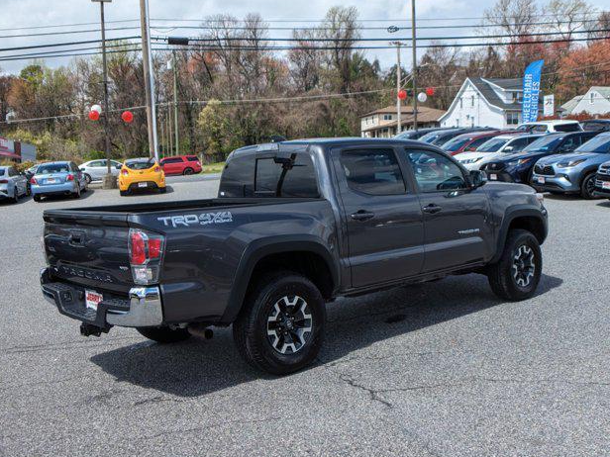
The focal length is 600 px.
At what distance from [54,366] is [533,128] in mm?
26048

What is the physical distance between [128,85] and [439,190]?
60415 mm

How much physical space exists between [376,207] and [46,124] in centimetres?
6958

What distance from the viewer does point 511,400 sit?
4.15 metres

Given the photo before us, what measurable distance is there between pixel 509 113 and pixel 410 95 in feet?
40.1

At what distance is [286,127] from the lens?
64389 millimetres

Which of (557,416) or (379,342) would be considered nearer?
(557,416)

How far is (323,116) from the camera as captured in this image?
2652 inches

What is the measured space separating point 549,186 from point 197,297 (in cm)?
1452

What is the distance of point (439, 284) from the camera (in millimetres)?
7817

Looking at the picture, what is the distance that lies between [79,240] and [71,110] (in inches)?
2735

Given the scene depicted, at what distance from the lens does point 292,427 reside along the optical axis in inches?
152

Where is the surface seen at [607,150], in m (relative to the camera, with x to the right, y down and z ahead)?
(8.50, -2.18, 16.79)

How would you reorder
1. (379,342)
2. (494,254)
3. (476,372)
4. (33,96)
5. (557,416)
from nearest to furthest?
1. (557,416)
2. (476,372)
3. (379,342)
4. (494,254)
5. (33,96)

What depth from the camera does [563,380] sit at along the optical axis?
4.46 metres

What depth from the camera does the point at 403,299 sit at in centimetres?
713

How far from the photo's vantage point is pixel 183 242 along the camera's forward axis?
419 centimetres

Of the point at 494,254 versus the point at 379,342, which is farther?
the point at 494,254

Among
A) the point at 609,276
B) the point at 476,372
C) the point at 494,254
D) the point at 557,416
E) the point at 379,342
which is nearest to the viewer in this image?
the point at 557,416

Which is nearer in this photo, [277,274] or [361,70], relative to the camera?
[277,274]

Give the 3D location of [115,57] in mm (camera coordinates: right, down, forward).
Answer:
(-19215, -17313, 60910)

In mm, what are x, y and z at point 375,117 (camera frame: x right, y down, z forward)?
(9094, -14304, 76941)

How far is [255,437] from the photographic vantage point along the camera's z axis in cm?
374
